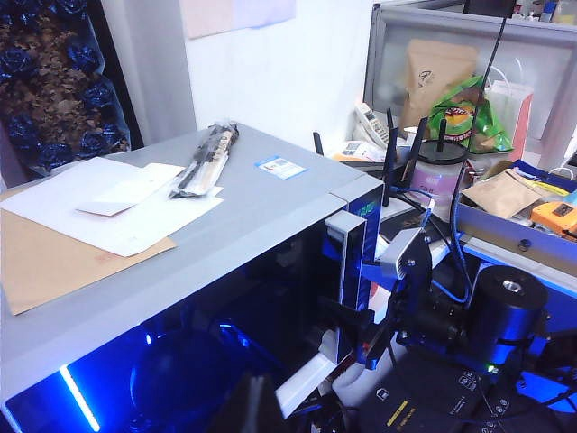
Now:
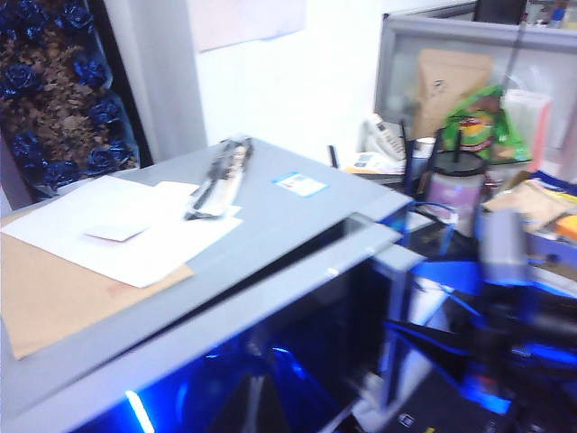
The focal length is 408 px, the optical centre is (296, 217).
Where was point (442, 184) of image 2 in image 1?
[424, 172]
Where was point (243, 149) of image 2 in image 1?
[229, 133]
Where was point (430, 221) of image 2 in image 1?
[411, 207]
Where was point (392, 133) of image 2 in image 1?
[380, 122]
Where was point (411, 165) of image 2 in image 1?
[396, 153]
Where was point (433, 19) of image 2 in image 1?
[422, 10]
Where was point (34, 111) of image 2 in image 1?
[29, 94]
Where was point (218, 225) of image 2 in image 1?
[200, 204]
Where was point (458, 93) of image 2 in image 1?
[444, 83]
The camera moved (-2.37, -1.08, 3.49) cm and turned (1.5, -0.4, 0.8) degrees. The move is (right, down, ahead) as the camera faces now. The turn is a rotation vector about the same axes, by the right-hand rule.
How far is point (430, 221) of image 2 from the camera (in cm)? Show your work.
In image 1: (411, 207)
Lens distortion: small
With the camera's turn undone = (411, 207) rotated by (-1.5, 0.4, -0.8) degrees = (414, 216)
Parallax in x = 414 - 430 = -16 px
Pixels from centre = 414 - 296 = 118 px
Depth = (focal length * move right - pixels from centre * move ahead) / parallax = (408 * (-2.37) - 118 * 3.49) / (-16) = (-966.96 - 411.82) / (-16) = -1378.78 / (-16) = 86.2 cm
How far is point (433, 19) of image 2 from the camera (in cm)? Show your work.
In image 1: (422, 10)
Lens distortion: small
With the camera's turn undone = (422, 10) rotated by (-1.5, 0.4, -0.8) degrees = (421, 21)
Parallax in x = 421 - 433 = -12 px
Pixels from centre = 421 - 296 = 125 px
Depth = (focal length * move right - pixels from centre * move ahead) / parallax = (408 * (-2.37) - 125 * 3.49) / (-12) = (-966.96 - 436.25) / (-12) = -1403.21 / (-12) = 116.9 cm
